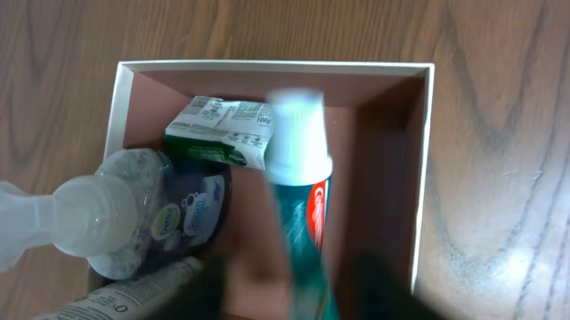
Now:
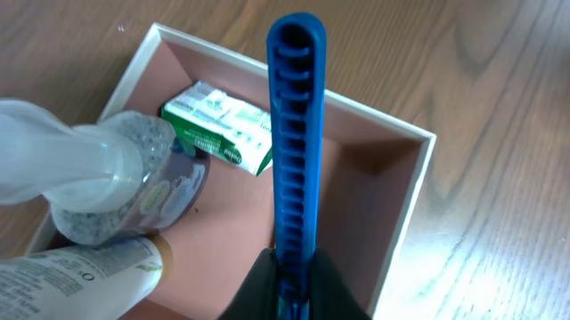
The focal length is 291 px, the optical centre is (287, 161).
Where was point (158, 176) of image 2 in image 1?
[158, 202]
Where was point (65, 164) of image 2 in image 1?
[49, 221]
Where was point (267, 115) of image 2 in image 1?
[264, 106]
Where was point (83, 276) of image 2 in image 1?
[116, 309]
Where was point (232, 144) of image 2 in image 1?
[232, 147]
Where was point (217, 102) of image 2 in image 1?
[213, 110]
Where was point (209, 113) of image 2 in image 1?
[206, 124]
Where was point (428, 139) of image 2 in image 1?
[427, 71]
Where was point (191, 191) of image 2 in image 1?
[213, 203]
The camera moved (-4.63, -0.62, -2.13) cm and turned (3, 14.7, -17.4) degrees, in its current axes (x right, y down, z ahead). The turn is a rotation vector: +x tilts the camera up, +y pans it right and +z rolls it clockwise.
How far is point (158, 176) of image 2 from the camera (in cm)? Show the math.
In image 1: (158, 202)
Lens distortion: small
Without the rotation = (158, 202) rotated by (-3, -14.7, 17.4) degrees = (44, 165)
Shift in x = 44 − 158 = -114 px
Pixels from centre = 44 − 287 = -243 px
Depth = (focal length × move right − pixels from centre × move ahead) ÷ shift = (291 × (-4.63) − (-243) × (-2.13)) ÷ (-114) = (-1347.33 − 517.59) ÷ (-114) = -1864.92 ÷ (-114) = 16.4 cm
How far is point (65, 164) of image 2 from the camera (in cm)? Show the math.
In image 1: (49, 221)
Lens distortion: small
Without the rotation = (49, 221) rotated by (-3, -14.7, 17.4) degrees = (-129, 146)
Shift in x = -129 − 65 = -194 px
Pixels from centre = -129 − 287 = -416 px
Depth = (focal length × move right − pixels from centre × move ahead) ÷ shift = (291 × (-4.63) − (-416) × (-2.13)) ÷ (-194) = (-1347.33 − 886.08) ÷ (-194) = -2233.41 ÷ (-194) = 11.5 cm
